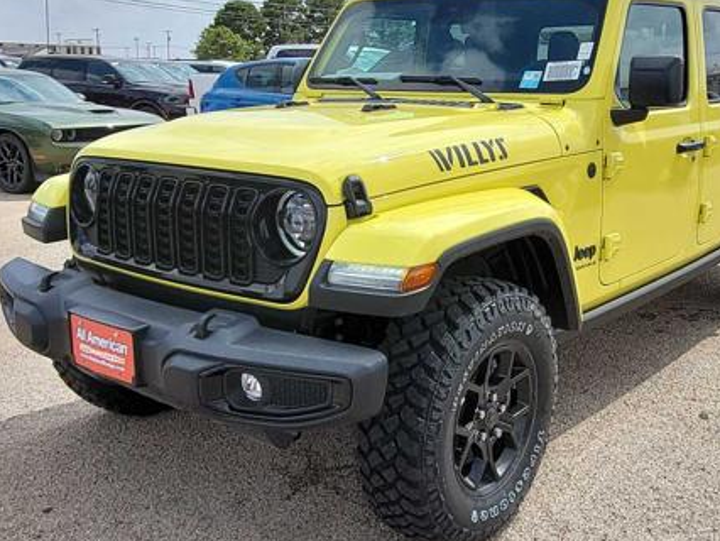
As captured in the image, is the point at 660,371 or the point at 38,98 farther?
the point at 38,98

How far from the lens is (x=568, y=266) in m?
3.00

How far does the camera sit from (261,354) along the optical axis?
2336 millimetres

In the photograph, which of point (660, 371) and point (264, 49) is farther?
point (264, 49)

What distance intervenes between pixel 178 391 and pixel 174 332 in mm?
190

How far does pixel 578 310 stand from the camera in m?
3.14

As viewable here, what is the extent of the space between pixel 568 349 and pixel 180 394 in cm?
285

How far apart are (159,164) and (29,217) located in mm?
895

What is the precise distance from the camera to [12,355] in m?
4.66

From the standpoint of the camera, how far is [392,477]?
255cm

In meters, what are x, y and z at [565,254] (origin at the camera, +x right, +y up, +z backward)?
(0.73, 0.06, -2.96)

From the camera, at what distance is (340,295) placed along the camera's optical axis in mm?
2350

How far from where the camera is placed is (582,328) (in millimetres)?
3277

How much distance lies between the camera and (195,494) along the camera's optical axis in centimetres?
319

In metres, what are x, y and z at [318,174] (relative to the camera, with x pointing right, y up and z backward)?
(-0.12, 0.28, -2.46)

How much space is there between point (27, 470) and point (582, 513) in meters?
2.15

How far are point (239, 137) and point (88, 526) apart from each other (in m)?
1.45

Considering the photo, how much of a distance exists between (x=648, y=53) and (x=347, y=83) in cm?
138

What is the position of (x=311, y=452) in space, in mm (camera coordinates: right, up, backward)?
(-197, -754, -3520)

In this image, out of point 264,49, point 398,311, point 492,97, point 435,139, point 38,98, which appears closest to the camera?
point 398,311

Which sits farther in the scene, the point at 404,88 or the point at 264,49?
the point at 264,49

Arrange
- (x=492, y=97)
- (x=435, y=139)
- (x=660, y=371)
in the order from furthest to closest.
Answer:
(x=660, y=371) → (x=492, y=97) → (x=435, y=139)

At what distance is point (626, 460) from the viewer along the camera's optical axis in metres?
3.37
